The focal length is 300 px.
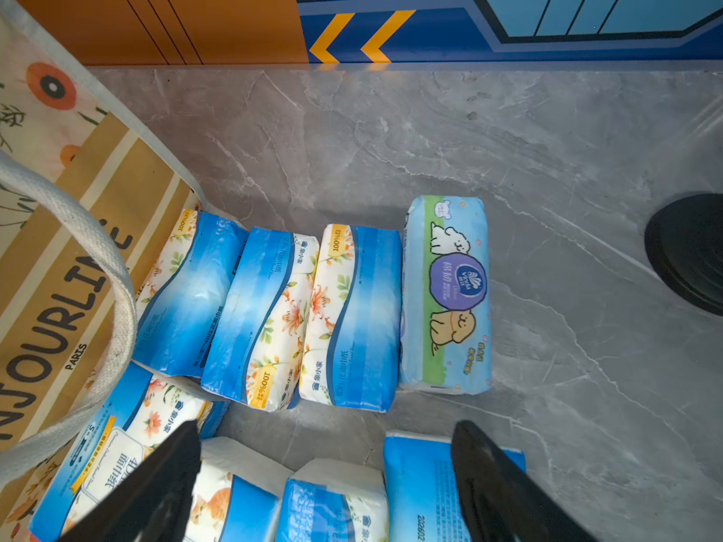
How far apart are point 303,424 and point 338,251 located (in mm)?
162

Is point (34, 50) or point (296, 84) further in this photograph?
point (296, 84)

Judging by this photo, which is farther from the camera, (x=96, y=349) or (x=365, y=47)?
(x=365, y=47)

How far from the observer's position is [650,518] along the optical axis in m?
0.260

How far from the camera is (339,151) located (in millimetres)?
403

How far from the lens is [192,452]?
3.43 inches

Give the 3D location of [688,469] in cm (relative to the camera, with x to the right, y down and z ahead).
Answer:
(25.0, 14.3, 27.0)

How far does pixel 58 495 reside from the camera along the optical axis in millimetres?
211

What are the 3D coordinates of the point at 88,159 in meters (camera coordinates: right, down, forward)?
(-0.195, -0.075, 0.194)

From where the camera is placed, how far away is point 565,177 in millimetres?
369

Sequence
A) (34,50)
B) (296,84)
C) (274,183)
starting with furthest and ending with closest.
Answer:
(296,84)
(274,183)
(34,50)

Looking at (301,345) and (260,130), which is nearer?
(301,345)

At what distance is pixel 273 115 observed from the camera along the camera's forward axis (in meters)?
0.436

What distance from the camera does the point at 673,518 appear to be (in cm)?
26.0

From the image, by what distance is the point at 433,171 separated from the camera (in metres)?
0.384

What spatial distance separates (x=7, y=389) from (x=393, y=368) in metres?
0.275

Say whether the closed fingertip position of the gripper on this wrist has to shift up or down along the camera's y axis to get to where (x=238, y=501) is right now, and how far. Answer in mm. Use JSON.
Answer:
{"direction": "down", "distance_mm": 104}

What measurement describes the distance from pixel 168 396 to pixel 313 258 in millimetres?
160

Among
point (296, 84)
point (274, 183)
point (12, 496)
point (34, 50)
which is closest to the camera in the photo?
point (34, 50)

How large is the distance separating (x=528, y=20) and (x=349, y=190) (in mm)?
312

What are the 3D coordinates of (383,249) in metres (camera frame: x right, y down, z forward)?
(0.016, -0.017, 0.250)

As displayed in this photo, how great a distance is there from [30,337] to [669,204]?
0.570m

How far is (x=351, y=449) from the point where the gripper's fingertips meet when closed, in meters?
0.212

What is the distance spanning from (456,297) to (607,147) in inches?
11.87

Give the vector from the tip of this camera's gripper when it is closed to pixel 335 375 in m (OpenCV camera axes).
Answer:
(-0.009, 0.021, 0.123)

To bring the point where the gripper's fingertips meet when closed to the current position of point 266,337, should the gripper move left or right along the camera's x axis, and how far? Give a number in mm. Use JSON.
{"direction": "left", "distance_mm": 64}

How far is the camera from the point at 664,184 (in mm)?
358
